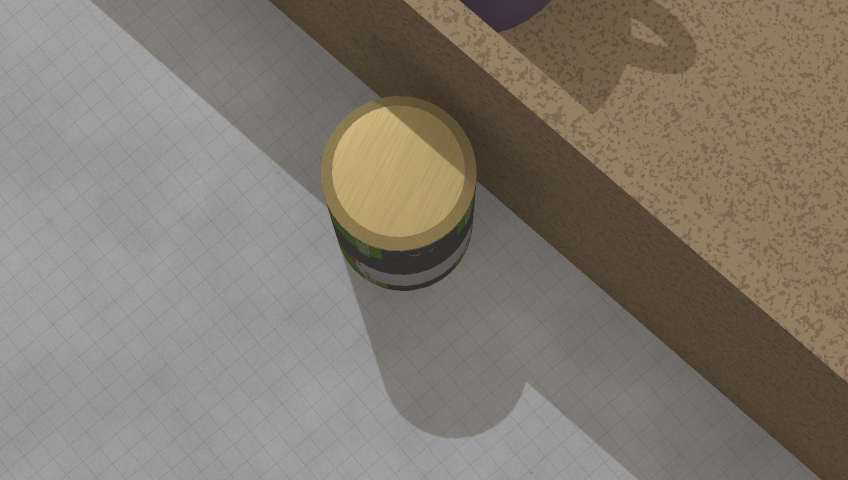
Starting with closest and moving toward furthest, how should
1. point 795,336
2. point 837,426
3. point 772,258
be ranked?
point 795,336
point 837,426
point 772,258

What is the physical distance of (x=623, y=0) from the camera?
101.8cm

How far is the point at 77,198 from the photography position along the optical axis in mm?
1013

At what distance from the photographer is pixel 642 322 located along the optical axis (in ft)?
3.281

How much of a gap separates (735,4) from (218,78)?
0.205 m

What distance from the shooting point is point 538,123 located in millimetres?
803

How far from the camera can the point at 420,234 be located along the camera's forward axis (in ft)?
2.871

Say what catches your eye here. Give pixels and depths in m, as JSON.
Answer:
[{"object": "can", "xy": [400, 191], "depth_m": 0.877}]

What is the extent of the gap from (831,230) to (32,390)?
1.034 ft

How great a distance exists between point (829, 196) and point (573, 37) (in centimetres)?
11.7

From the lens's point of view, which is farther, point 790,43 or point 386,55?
point 790,43

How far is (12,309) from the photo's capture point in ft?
3.304

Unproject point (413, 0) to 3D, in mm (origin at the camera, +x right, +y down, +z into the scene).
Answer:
(-3, -74, 797)

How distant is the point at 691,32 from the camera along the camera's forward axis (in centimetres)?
101.6

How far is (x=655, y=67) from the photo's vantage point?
1015 millimetres

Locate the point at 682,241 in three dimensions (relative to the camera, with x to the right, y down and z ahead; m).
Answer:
(0.079, 0.000, 0.788)

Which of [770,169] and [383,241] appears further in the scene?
[770,169]

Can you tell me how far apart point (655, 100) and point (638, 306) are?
9.0 centimetres
